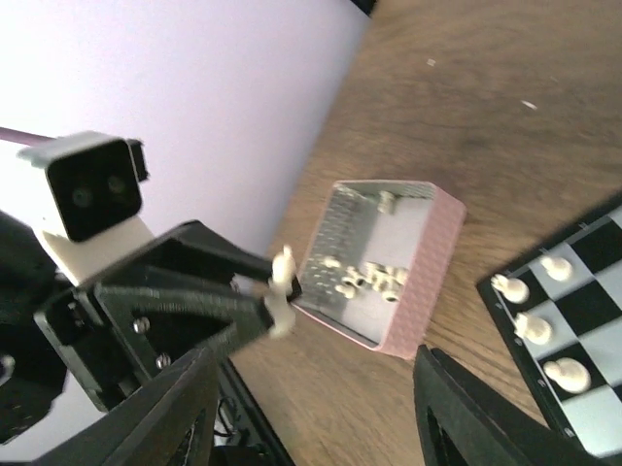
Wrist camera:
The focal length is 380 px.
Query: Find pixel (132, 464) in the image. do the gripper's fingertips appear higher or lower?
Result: Higher.
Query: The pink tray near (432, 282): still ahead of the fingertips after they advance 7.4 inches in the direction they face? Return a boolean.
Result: True
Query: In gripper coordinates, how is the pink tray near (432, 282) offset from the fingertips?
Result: Right by 4.5 inches / down by 5.0 inches / forward by 9.6 inches.
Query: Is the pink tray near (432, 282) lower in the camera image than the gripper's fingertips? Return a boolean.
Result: False.
